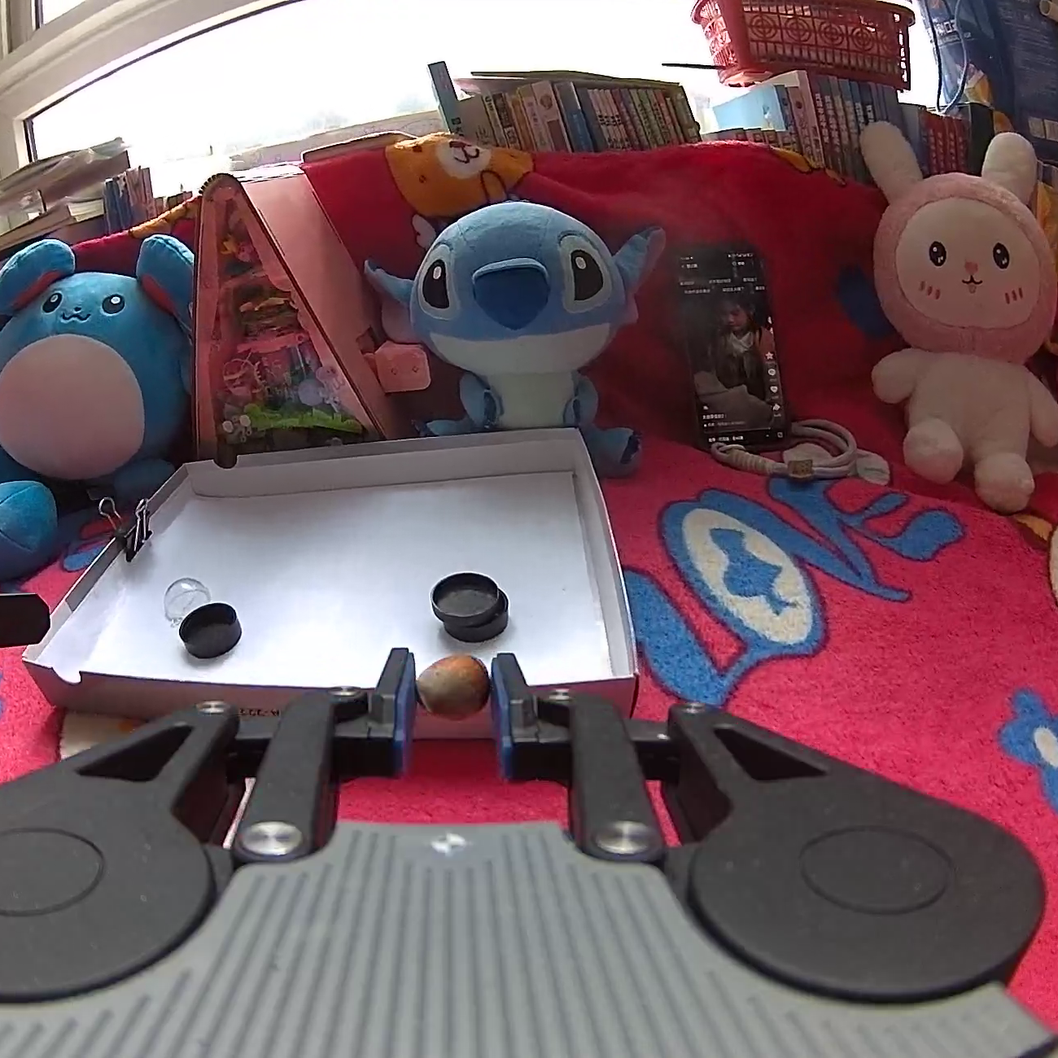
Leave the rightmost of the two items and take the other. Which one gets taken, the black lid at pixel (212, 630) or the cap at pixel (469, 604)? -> The black lid.
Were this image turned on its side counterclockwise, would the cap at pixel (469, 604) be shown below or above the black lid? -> Above.
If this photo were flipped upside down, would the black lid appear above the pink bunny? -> Yes.
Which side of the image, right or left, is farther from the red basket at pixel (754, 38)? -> Left.
